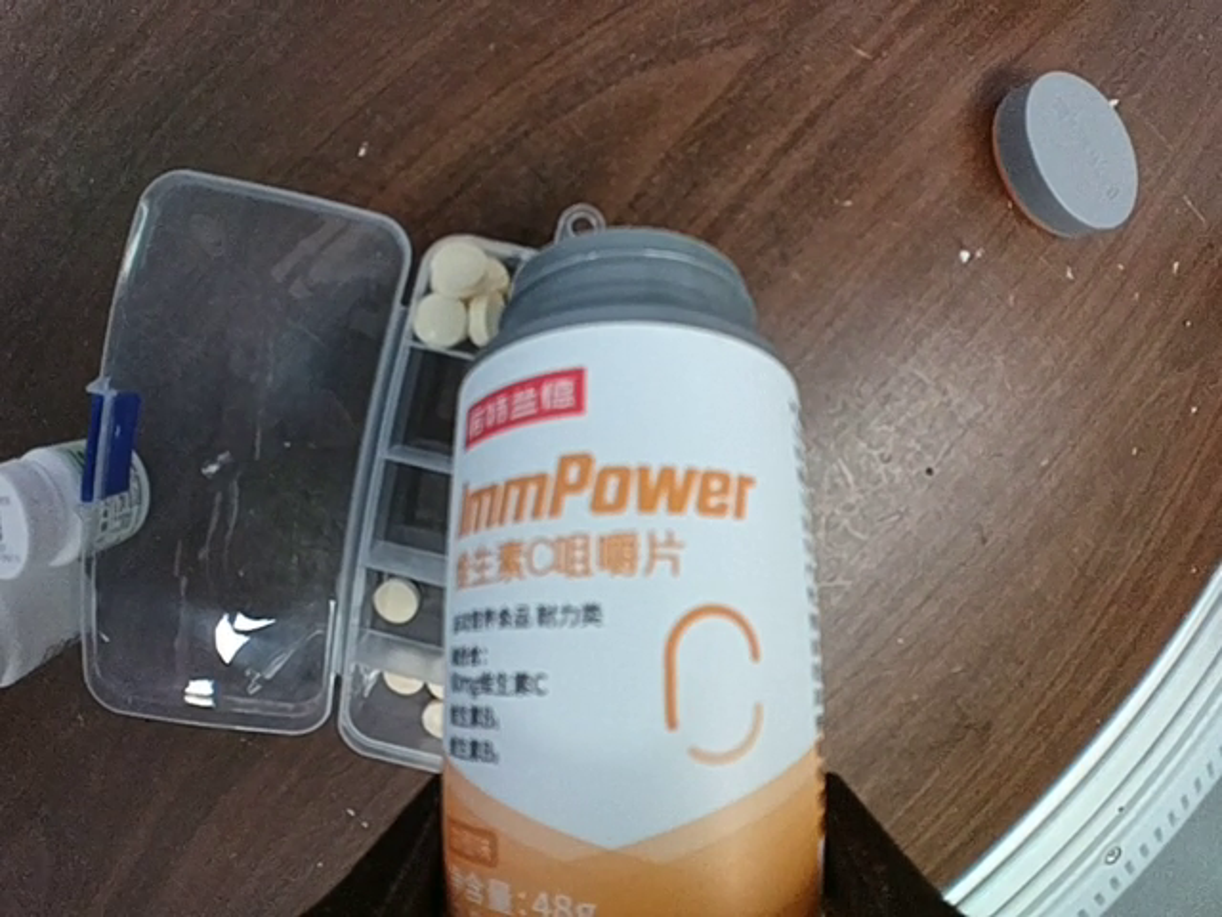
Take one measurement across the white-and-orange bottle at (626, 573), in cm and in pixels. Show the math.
Real size ≈ 4.5 cm
Edges: (449, 573), (814, 573)
Apparent size = 814 − 449 = 365 px
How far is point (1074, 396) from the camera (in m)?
0.17
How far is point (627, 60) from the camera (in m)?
0.14
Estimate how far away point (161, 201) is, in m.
0.11
